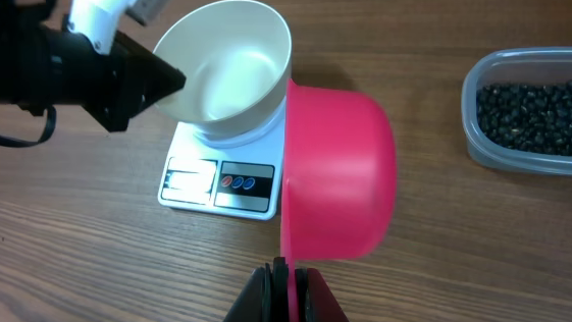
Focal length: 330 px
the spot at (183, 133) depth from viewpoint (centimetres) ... 43.0
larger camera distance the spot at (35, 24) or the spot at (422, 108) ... spot at (422, 108)
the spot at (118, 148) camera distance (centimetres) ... 47.6
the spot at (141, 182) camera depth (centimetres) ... 44.5
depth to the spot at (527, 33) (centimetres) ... 40.1
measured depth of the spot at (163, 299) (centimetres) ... 37.7
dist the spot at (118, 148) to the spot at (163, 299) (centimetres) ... 22.6
